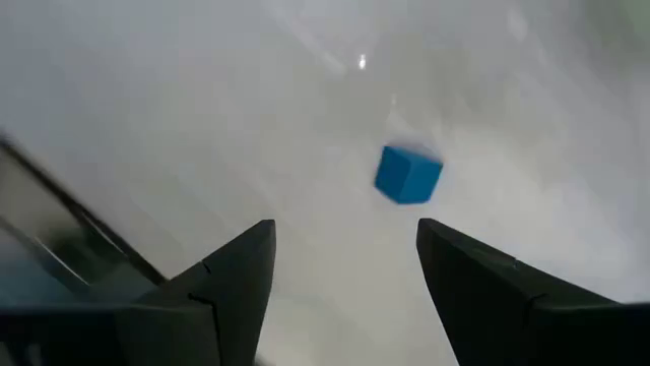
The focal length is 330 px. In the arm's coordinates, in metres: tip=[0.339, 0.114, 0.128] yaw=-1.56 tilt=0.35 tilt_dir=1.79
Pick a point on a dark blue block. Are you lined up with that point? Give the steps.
Dark blue block: pixel (409, 171)
Where the gripper would land: (405, 132)
Gap right in the image ≈ 0.008 m
Gap up in the image ≈ -0.019 m
Image right, in the arm's axes = (cos(yaw), sin(yaw)) = (cos(-1.56), sin(-1.56)) = (0.011, -1.000)
Image up, in the arm's axes = (-sin(yaw), cos(yaw)) = (1.000, 0.011)
Move = gap right × image right + gap up × image up = 0.008 × (0.011, -1.000) + (-0.019) × (1.000, 0.011) = (-0.019, -0.008) m
Goal = tip + move = (0.339, 0.114) + (-0.019, -0.008) = (0.320, 0.106) m
Length of the move = √((-0.019)² + (-0.008)²) = 0.021 m
Lined up (within 0.02 m)? 0.021 ≥ 0.02, so no
